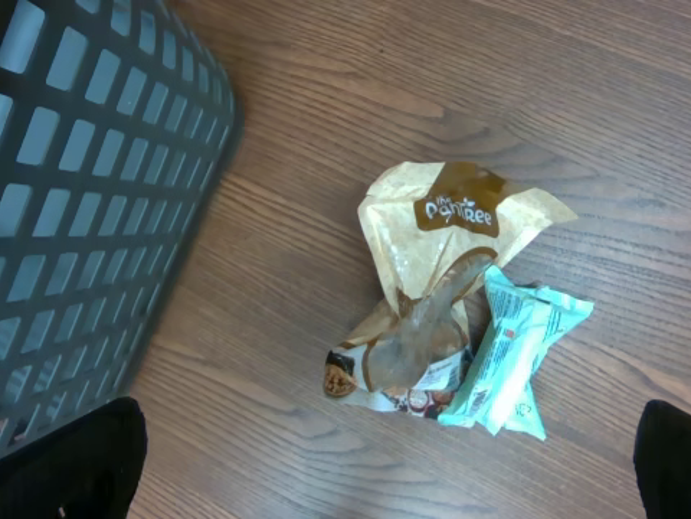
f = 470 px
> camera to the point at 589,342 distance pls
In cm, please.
35.4 centimeters
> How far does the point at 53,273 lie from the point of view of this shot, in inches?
10.3 inches
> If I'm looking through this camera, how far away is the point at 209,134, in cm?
35.1 centimeters
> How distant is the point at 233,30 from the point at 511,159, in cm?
26.7 centimeters
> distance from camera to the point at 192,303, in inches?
17.2 inches
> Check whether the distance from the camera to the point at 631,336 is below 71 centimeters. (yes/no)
yes
